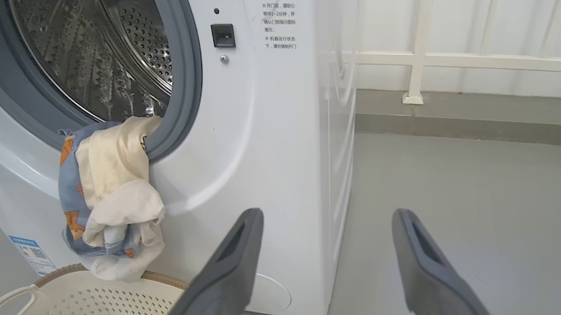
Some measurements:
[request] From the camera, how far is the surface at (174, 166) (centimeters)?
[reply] About 42 centimeters.
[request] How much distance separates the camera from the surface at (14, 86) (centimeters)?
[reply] About 44 centimeters.
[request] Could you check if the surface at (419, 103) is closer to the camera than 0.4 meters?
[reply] No.
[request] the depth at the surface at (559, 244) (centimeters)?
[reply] About 58 centimeters.
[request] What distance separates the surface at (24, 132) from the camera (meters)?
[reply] About 0.46 meters.
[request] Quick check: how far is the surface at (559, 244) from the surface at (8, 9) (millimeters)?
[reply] About 983 millimeters.
